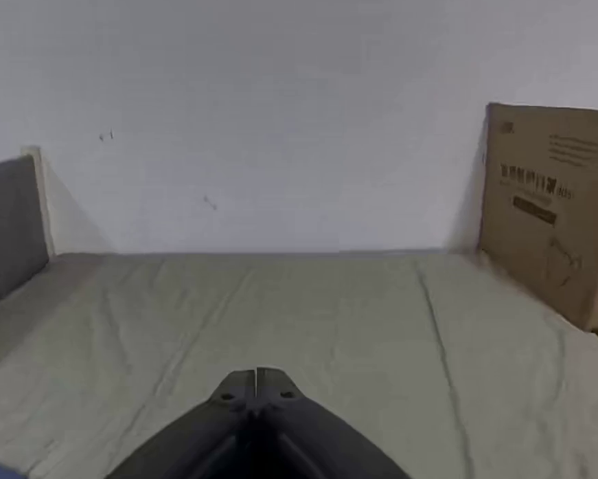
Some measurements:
The camera depth at the spot at pixel column 110, row 354 is 68.2 cm.
The z-distance from the camera to the spot at pixel column 398, row 414 is 56.8 cm.
When the spot at pixel column 328, row 34 and the spot at pixel column 112, row 330 are compared by distance to the camera, the closer is the spot at pixel column 112, row 330.
Judging by eye, the spot at pixel column 193, row 226 is 122.3 cm from the camera.
